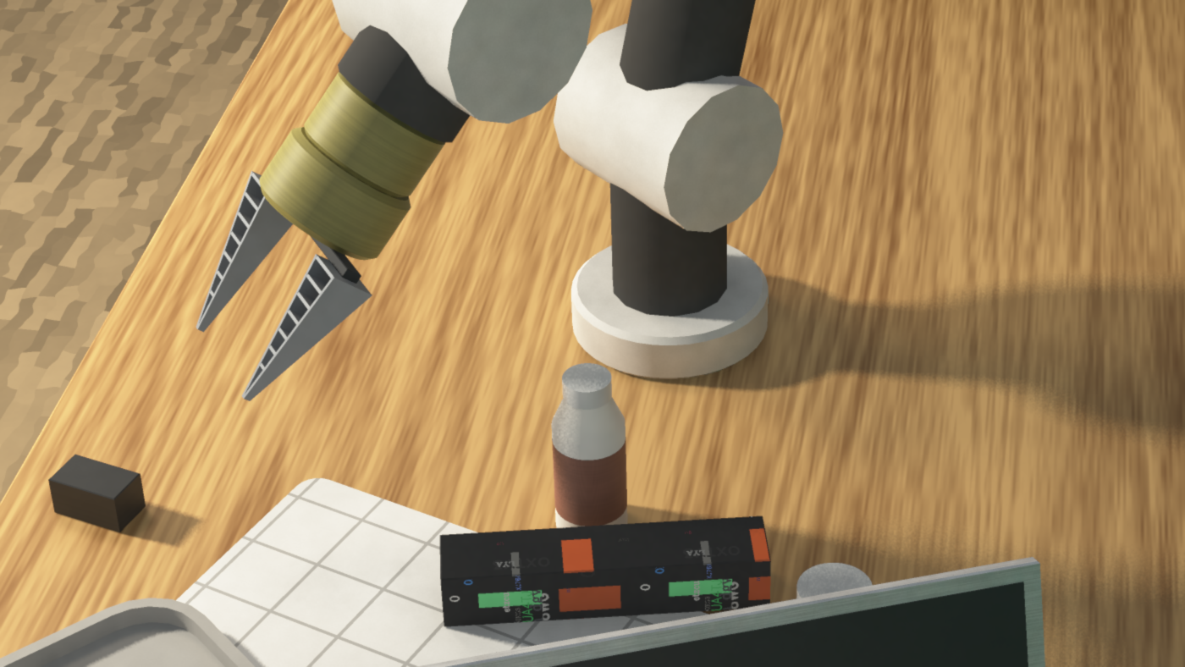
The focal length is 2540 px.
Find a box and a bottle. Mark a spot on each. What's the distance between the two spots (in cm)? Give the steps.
Box: pixel (604, 570), depth ≈ 149.8 cm
Bottle: pixel (589, 451), depth ≈ 153.7 cm
Offset across the image ≈ 6.9 cm
Depth offset = 153.7 − 149.8 = 3.9 cm
Total distance = √(offset across the image² + depth offset²) = √(6.9² + 3.9²) = 7.9 cm
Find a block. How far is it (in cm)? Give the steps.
Position in the image: (96, 493)
Opposite edges: (49, 479), (144, 507)
Size in the image = √((144 − 49)² + (507 − 479)²) = 99 px
True size ≈ 6.2 cm
Depth = focal length × true size / size in the image = 2540 × 6.2 / 99 = 159.1 cm
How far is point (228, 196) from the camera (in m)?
1.928
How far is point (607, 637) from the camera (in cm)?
120.6
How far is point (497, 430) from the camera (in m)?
1.678
